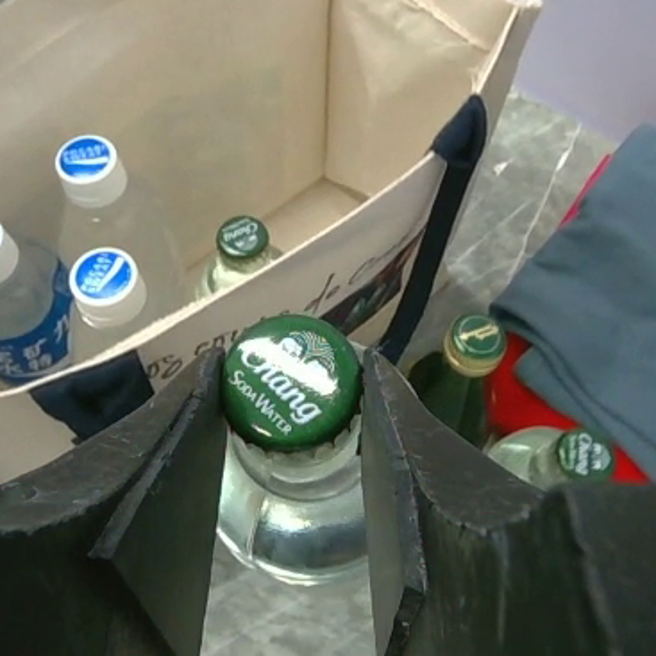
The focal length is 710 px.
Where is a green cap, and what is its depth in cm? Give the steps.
Pixel: (294, 383)
Edge pixels: (291, 315), (291, 451)
Apparent size = 451 − 315 = 136 px
Actual size ≈ 2.7 cm
Distance = focal length × actual size / apparent size = 710 × 2.7 / 136 = 14.1 cm
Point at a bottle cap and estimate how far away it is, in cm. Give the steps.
Pixel: (92, 170)
Edge pixels: (77, 139), (105, 204)
Apparent size = √((105 − 77)² + (204 − 139)²) = 71 px
Actual size ≈ 3.4 cm
Distance = focal length × actual size / apparent size = 710 × 3.4 / 71 = 34.0 cm
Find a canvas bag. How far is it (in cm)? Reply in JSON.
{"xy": [290, 63], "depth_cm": 44.8}
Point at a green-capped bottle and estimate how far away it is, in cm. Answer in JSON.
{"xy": [449, 376], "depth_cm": 35.1}
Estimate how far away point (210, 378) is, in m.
0.127
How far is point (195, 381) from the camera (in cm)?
12.0
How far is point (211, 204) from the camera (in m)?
0.511
